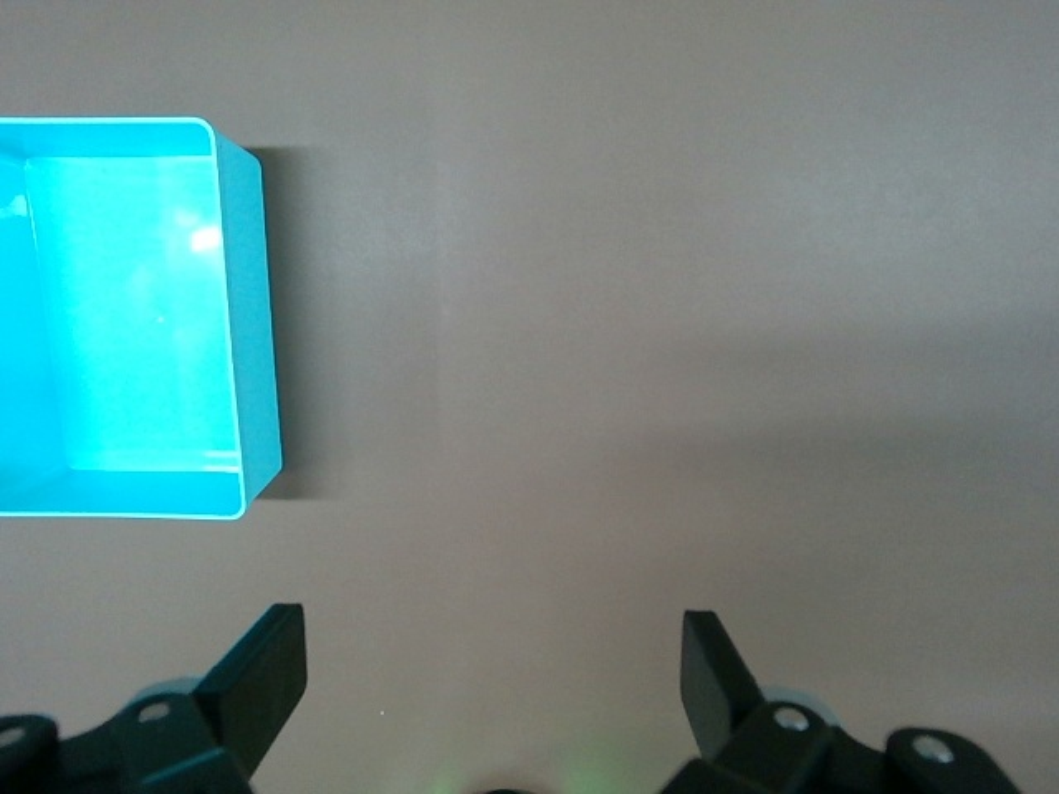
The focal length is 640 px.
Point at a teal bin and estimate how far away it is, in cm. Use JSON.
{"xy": [138, 363], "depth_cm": 62.2}
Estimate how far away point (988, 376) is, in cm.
60.3
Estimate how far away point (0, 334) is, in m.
0.574
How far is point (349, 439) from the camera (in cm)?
63.0
